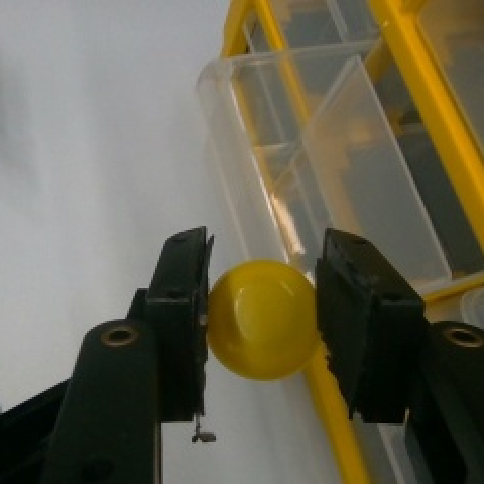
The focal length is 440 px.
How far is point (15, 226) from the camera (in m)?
0.34
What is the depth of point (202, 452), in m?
0.32
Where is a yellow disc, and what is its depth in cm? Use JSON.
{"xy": [261, 307], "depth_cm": 8.4}
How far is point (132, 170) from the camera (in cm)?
38.0
